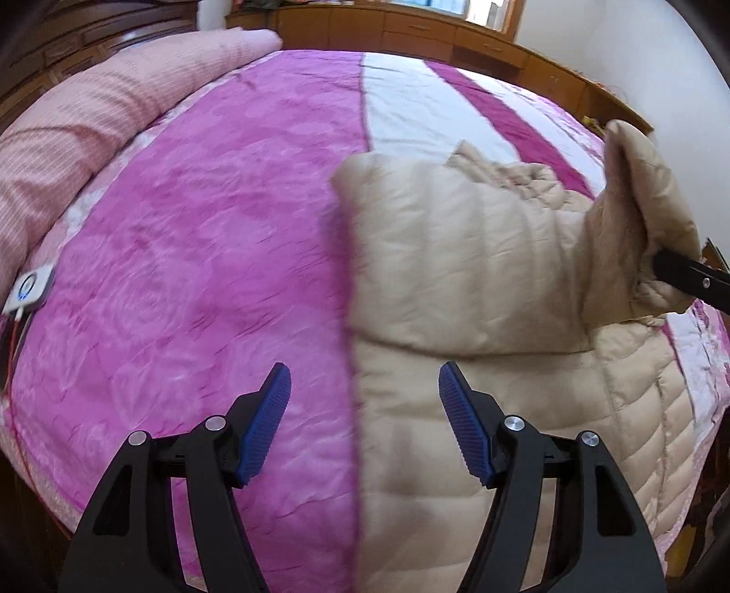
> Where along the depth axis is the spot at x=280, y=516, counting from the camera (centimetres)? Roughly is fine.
Close to 12 centimetres.
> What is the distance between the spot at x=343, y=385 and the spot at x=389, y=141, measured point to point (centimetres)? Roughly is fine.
That's roughly 36 centimetres.
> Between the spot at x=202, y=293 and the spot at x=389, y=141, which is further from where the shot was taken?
The spot at x=389, y=141 is the farther one.
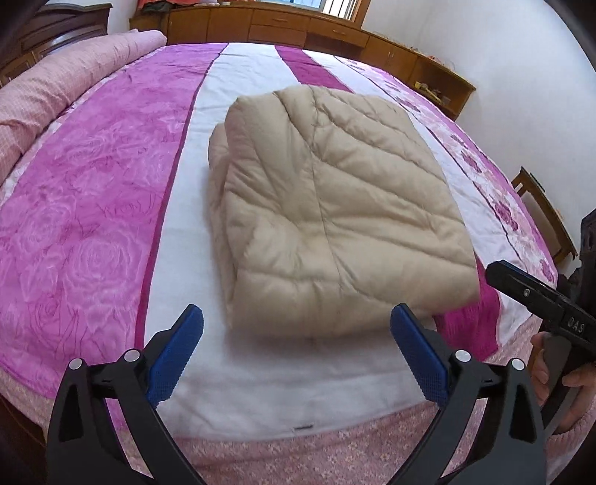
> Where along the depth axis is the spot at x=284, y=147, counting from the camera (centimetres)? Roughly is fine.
Close to 17 centimetres.
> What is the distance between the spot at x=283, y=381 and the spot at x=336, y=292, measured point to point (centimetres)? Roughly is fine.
That's roughly 9 centimetres.
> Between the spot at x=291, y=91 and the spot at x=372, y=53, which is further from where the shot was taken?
The spot at x=372, y=53 is the farther one.
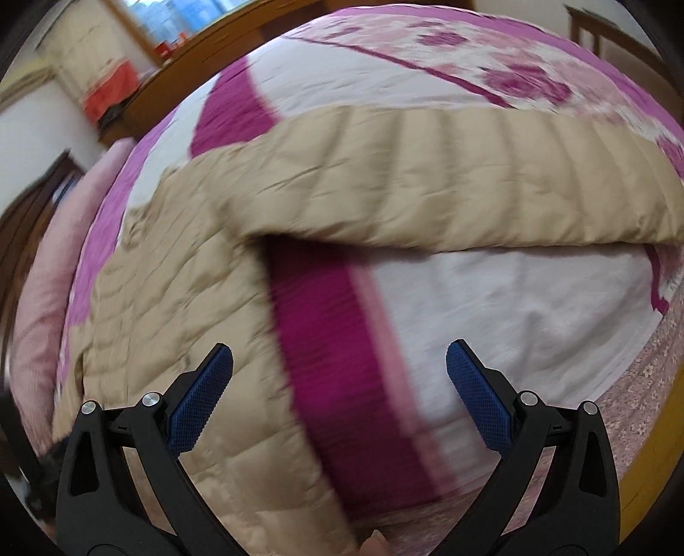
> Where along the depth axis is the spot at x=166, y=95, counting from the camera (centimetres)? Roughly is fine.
Close to 139 centimetres.
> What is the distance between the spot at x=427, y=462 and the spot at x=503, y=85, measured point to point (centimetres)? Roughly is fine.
That's roughly 36 centimetres.
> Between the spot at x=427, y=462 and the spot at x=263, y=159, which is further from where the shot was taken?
The spot at x=263, y=159 is the farther one.
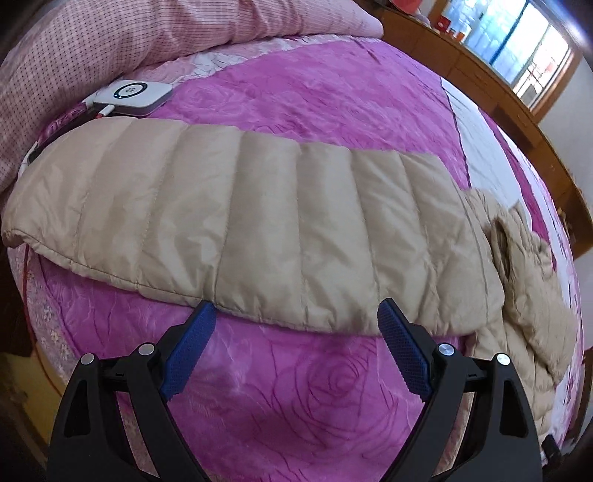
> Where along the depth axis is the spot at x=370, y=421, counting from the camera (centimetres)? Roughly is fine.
Close to 10 centimetres.
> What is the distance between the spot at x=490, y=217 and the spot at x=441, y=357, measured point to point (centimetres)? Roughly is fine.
That's roughly 27 centimetres.
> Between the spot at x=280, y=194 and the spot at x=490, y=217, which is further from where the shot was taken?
The spot at x=490, y=217 is the farther one.
